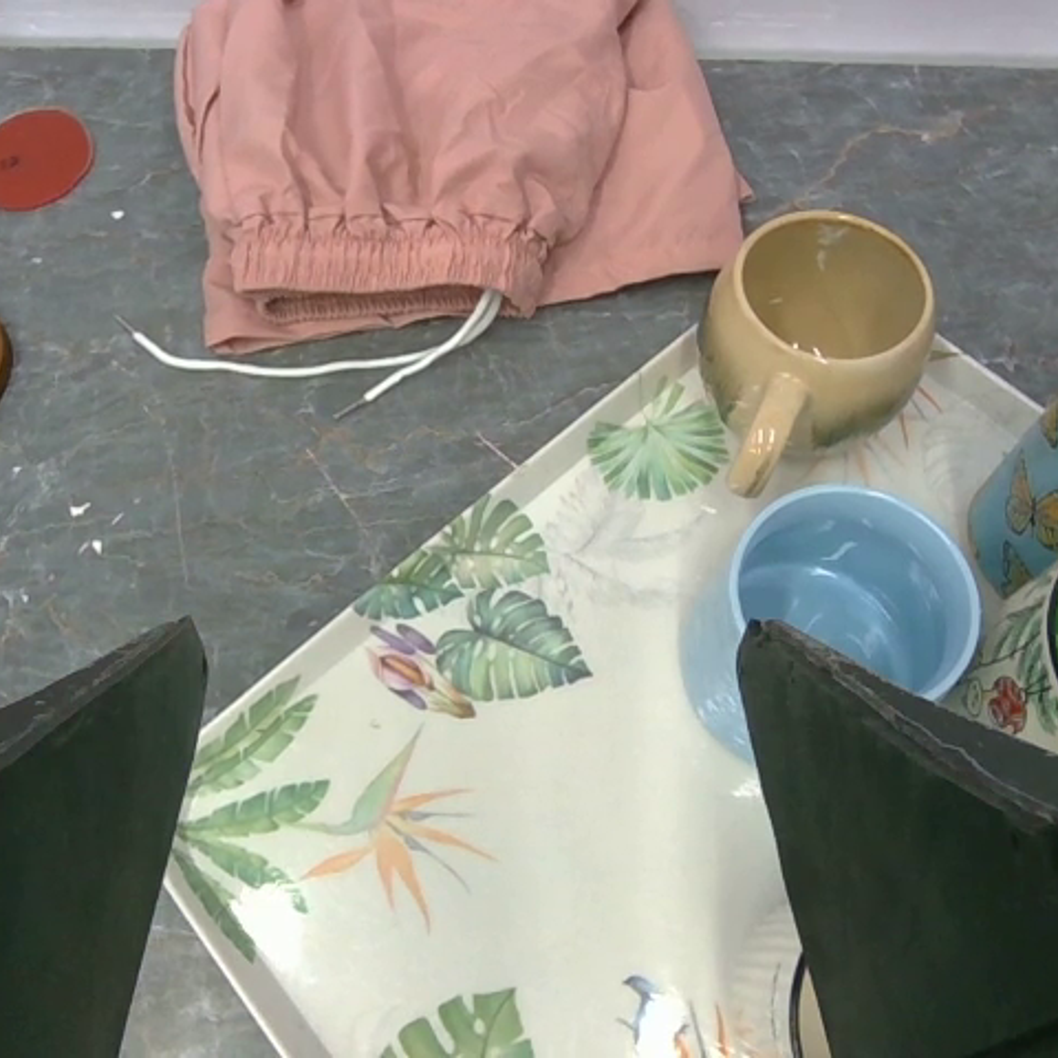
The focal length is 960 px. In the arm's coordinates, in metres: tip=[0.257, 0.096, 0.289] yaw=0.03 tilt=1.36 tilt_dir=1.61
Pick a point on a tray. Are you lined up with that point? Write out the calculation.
Tray: pixel (472, 876)
Going straight down, the gripper lands at: (521, 871)
Error right in the image ≈ -0.021 m
Error up in the image ≈ -0.001 m
Image right, in the arm's axes = (cos(yaw), sin(yaw)) = (cos(0.03), sin(0.03)) = (1.000, 0.030)
Image up, in the arm's axes = (-sin(yaw), cos(yaw)) = (-0.030, 1.000)
Move = error right × image right + error up × image up = -0.021 × (1.000, 0.030) + (-0.001) × (-0.030, 1.000) = (-0.021, -0.002) m
Goal = tip + move = (0.257, 0.096) + (-0.021, -0.002) = (0.236, 0.094) m
Length of the move = √((-0.021)² + (-0.002)²) = 0.021 m
Lined up (within 0.02 m)? 0.021 ≥ 0.02, so no
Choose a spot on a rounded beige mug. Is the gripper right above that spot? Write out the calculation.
Rounded beige mug: pixel (790, 364)
Going straight down, the gripper lands at: (521, 871)
Error right in the image ≈ 0.119 m
Error up in the image ≈ 0.189 m
Image right, in the arm's axes = (cos(yaw), sin(yaw)) = (cos(0.03), sin(0.03)) = (1.000, 0.030)
Image up, in the arm's axes = (-sin(yaw), cos(yaw)) = (-0.030, 1.000)
Move = error right × image right + error up × image up = 0.119 × (1.000, 0.030) + 0.189 × (-0.030, 1.000) = (0.113, 0.193) m
Goal = tip + move = (0.257, 0.096) + (0.113, 0.193) = (0.370, 0.289) m
Length of the move = √(0.113² + 0.193²) = 0.224 m
Lined up (within 0.02 m)? 0.224 ≥ 0.02, so no
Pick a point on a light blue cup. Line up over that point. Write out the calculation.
Light blue cup: pixel (849, 571)
Going straight down, the gripper lands at: (521, 871)
Error right in the image ≈ 0.147 m
Error up in the image ≈ 0.120 m
Image right, in the arm's axes = (cos(yaw), sin(yaw)) = (cos(0.03), sin(0.03)) = (1.000, 0.030)
Image up, in the arm's axes = (-sin(yaw), cos(yaw)) = (-0.030, 1.000)
Move = error right × image right + error up × image up = 0.147 × (1.000, 0.030) + 0.120 × (-0.030, 1.000) = (0.143, 0.124) m
Goal = tip + move = (0.257, 0.096) + (0.143, 0.124) = (0.400, 0.220) m
Length of the move = √(0.143² + 0.124²) = 0.189 m
Lined up before the move (within 0.02 m)? 0.189 ≥ 0.02, so no
